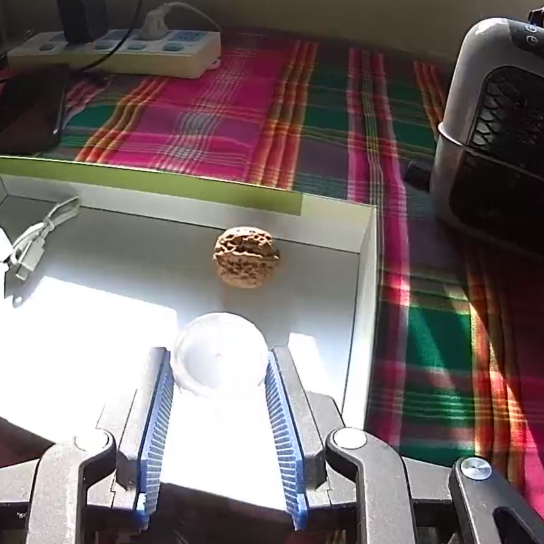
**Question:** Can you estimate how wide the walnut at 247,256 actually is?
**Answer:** 32 mm

